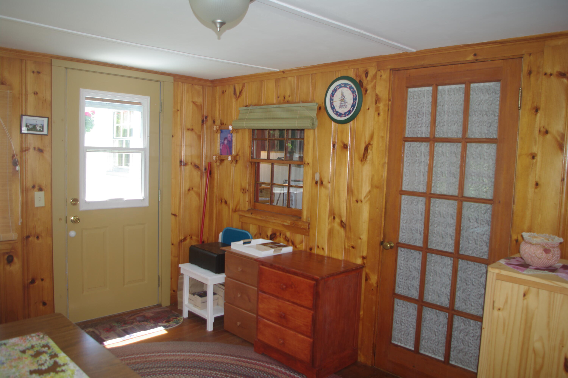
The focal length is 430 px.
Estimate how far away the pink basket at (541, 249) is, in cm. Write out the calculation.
Edge pixels: (519, 250), (560, 250)
Real size ≈ 19.8 cm
Size in pixels = 560 − 519 = 41 px
Depth = focal length × real size ÷ size in pixels = 430 × 19.8 ÷ 41 = 207.7 cm
